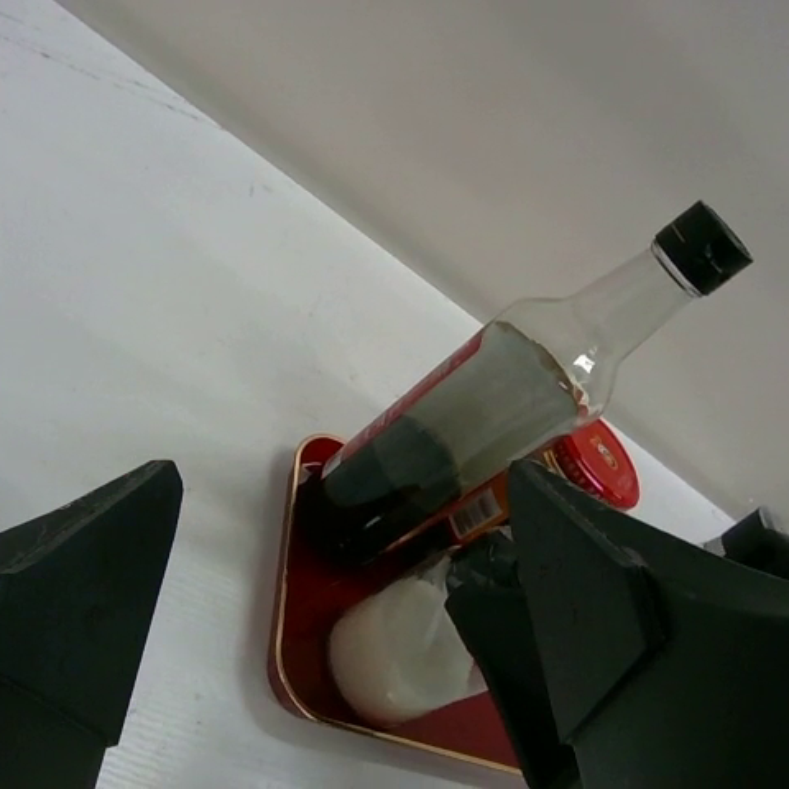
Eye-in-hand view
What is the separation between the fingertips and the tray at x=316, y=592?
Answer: 20.9 cm.
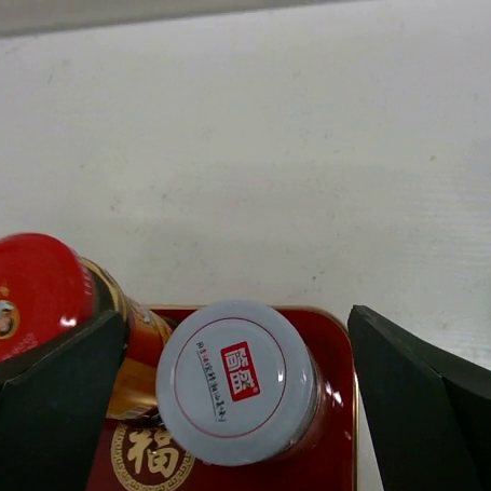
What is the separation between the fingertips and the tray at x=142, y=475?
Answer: 15.3 cm.
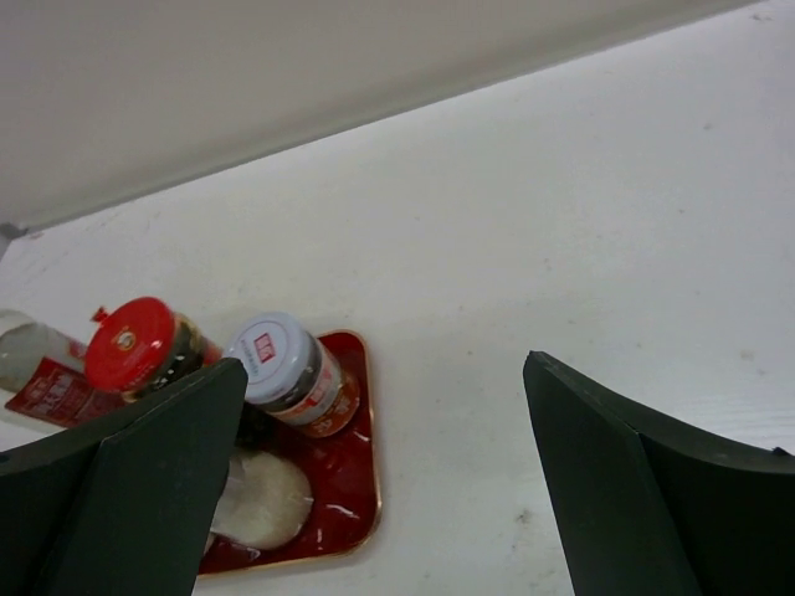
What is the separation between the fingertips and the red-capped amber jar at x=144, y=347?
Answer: 21.0 cm.
